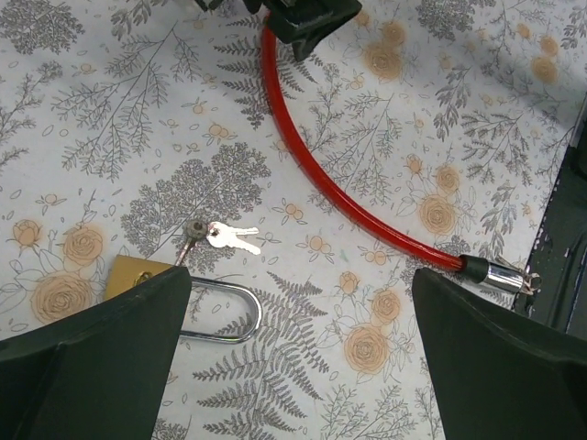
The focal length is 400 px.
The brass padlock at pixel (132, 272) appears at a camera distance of 29.0 cm.
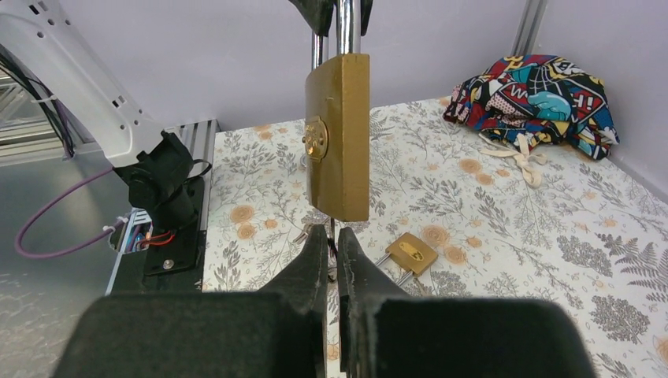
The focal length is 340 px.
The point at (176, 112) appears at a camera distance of 74.2 cm.
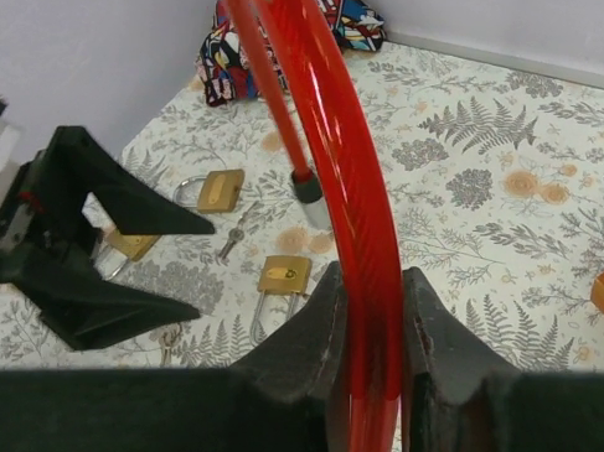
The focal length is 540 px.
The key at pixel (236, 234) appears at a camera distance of 71.9 cm.
